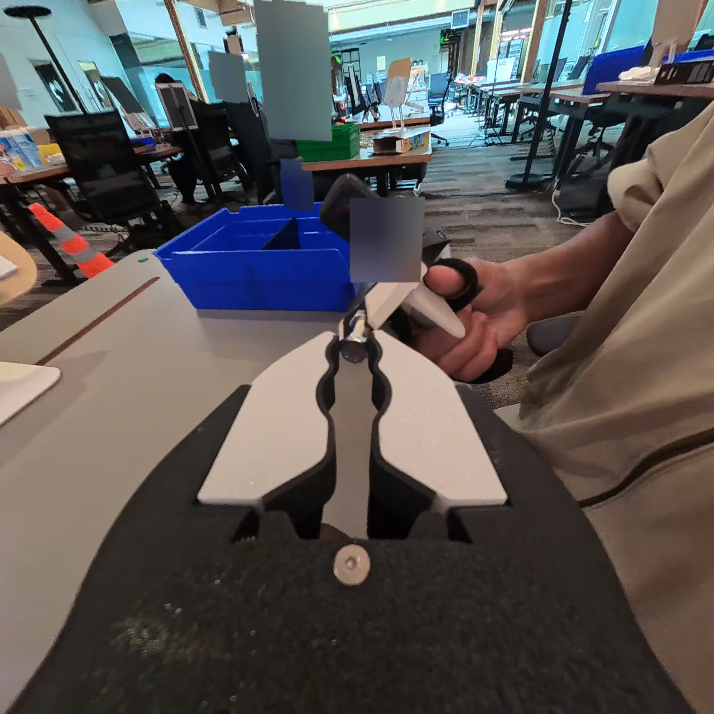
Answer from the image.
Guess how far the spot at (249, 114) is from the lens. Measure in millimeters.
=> 2023 mm
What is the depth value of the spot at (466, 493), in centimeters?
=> 6.4 cm
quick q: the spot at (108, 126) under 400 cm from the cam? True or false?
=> true
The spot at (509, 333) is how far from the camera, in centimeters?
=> 26.2 cm
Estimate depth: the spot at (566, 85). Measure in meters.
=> 3.002 m
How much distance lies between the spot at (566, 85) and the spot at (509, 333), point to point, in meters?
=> 4.321 m
